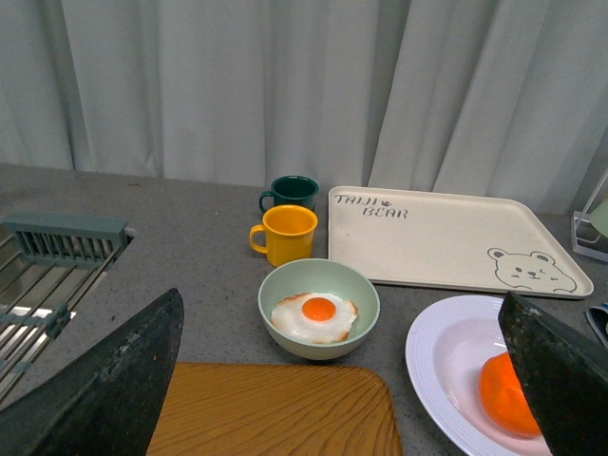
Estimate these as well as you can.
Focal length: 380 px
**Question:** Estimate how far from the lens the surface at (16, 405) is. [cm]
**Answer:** Seen from the camera, the surface at (16, 405) lies at a depth of 6.2 cm.

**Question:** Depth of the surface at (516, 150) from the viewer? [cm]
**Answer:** From the lens, the surface at (516, 150) is about 67.7 cm away.

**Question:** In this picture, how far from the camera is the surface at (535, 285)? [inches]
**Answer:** The depth of the surface at (535, 285) is 21.5 in.

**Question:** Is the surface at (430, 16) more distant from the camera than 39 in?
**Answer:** no

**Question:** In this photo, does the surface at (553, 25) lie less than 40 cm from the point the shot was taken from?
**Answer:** no

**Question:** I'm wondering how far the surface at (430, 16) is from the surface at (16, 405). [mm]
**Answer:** The surface at (16, 405) and the surface at (430, 16) are 654 mm apart.

